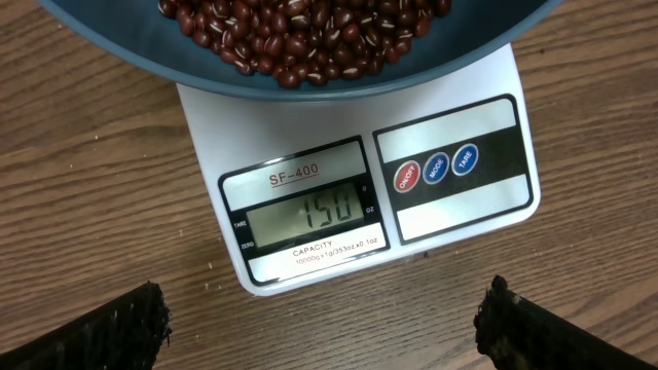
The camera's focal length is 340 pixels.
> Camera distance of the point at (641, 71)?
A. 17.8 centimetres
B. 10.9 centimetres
A
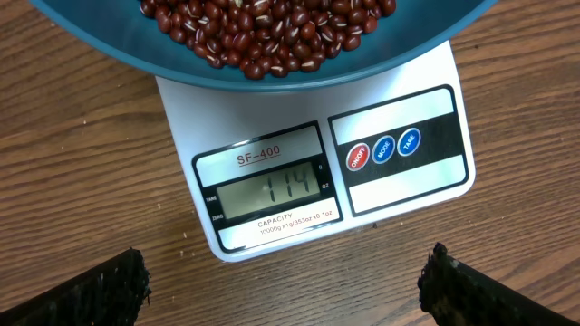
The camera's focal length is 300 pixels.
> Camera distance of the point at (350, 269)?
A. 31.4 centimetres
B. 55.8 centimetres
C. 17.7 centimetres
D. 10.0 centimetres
C
